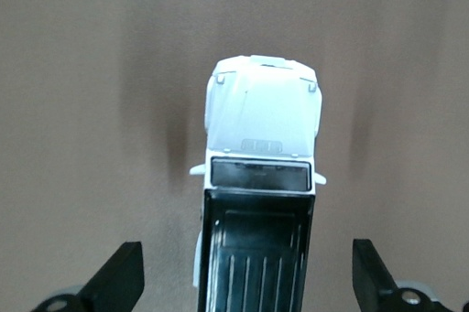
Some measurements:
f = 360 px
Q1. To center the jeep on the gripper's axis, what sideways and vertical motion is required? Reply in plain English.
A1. Go 0.6 cm to the right and 3.1 cm up.

